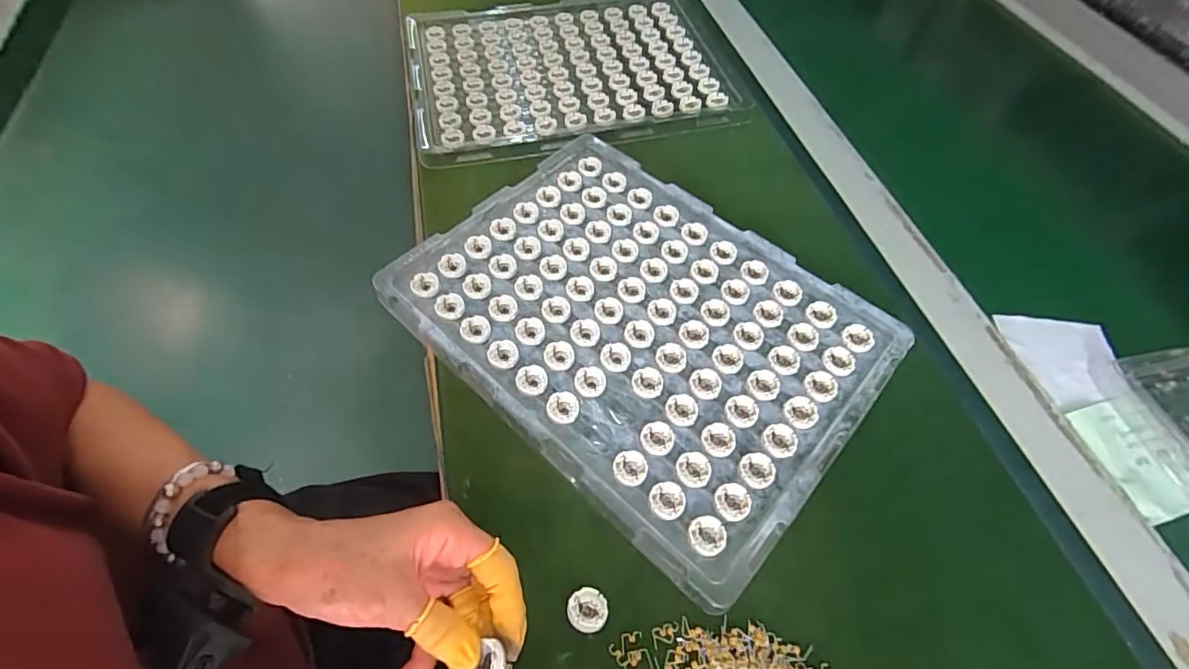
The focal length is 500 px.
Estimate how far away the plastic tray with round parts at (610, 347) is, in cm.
39.3
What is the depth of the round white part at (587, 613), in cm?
29.5
